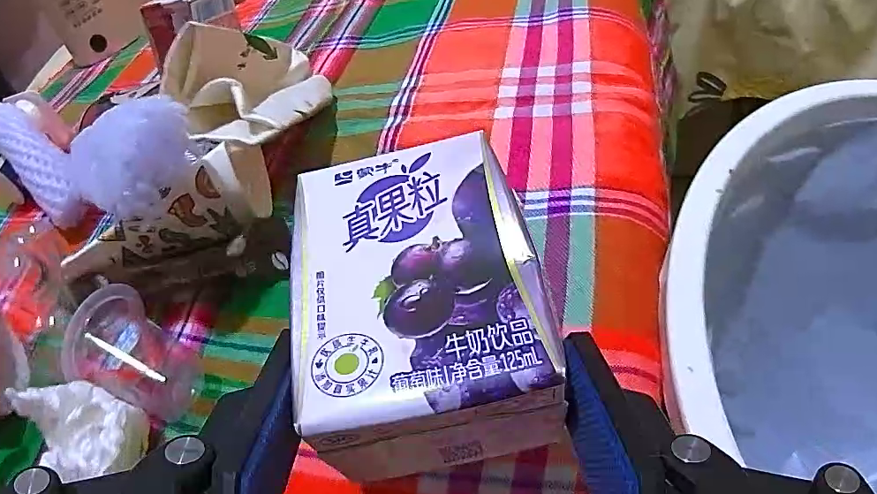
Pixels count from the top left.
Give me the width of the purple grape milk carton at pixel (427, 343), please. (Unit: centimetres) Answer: 5.0cm
